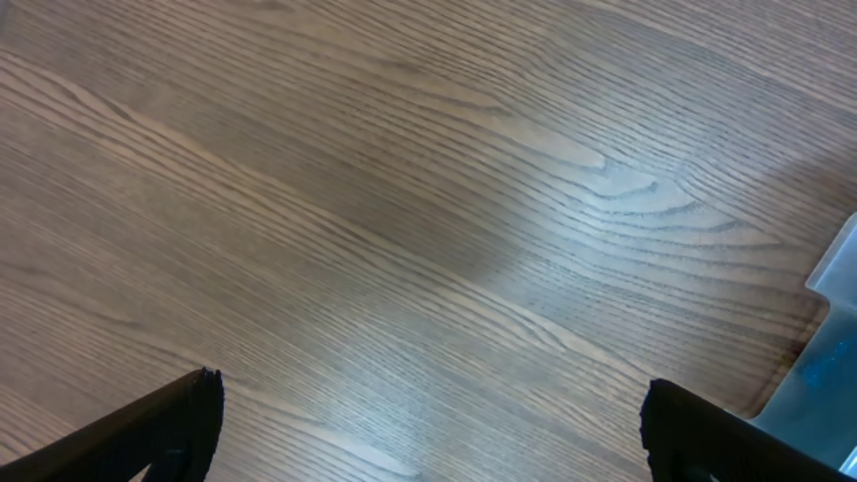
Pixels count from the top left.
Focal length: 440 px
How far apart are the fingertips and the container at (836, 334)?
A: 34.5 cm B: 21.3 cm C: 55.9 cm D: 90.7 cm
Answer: A
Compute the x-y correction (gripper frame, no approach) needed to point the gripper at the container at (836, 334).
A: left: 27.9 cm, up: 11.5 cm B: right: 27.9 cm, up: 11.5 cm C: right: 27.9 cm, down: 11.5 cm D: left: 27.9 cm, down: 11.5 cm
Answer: C
